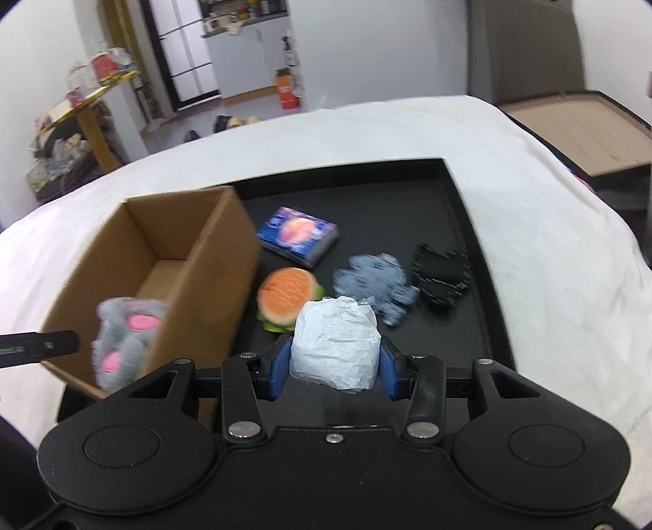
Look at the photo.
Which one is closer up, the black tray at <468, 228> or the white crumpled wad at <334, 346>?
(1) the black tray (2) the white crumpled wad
(2) the white crumpled wad
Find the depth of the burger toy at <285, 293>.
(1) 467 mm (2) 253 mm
(2) 253 mm
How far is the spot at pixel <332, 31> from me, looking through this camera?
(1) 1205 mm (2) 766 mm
(1) 1205 mm
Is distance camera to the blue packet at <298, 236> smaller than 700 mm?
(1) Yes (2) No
(1) Yes
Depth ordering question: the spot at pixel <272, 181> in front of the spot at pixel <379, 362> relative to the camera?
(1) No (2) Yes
(1) No
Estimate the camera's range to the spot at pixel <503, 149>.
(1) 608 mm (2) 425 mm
(2) 425 mm
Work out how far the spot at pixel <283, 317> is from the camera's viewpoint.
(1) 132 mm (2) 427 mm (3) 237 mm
(3) 237 mm
